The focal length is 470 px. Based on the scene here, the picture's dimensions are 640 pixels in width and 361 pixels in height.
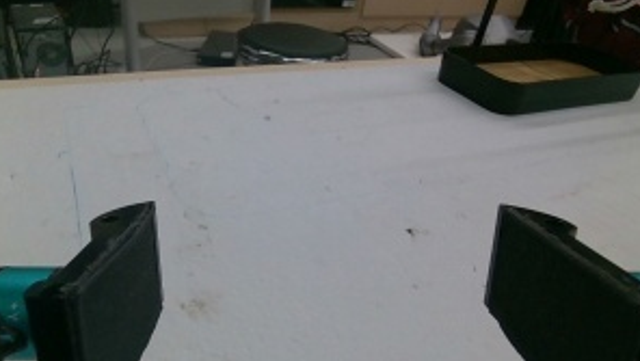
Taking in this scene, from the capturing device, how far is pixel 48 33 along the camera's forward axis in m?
1.469

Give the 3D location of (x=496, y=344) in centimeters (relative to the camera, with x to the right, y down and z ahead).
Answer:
(8.0, 7.5, 21.7)

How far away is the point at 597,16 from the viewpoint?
0.625 meters

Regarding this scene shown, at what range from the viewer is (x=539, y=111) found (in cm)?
48.3

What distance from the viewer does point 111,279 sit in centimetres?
7.3

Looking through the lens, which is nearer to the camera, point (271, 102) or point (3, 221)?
point (3, 221)

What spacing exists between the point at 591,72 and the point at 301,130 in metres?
0.407

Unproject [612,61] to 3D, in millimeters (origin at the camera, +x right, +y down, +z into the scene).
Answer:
(340, -138, 586)

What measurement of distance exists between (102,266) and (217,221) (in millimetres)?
199

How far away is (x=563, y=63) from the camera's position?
2.009 feet

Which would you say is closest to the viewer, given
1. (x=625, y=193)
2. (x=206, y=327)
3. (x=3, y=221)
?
(x=206, y=327)

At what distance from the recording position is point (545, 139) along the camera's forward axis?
437 millimetres

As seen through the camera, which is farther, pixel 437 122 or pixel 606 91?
pixel 606 91

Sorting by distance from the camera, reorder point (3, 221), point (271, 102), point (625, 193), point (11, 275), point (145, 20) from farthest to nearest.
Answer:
point (145, 20)
point (271, 102)
point (625, 193)
point (3, 221)
point (11, 275)

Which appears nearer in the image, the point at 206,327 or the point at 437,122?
the point at 206,327

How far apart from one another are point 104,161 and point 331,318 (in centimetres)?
19.2

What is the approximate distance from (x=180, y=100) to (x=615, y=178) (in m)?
0.359

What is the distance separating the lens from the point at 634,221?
0.330 meters

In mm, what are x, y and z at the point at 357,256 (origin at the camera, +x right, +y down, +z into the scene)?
(20, 42, 259)

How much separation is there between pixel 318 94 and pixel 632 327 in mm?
412

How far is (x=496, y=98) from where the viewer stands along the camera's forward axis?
1.524 feet

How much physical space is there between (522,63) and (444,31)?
2.699 m

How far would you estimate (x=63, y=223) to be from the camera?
0.806ft
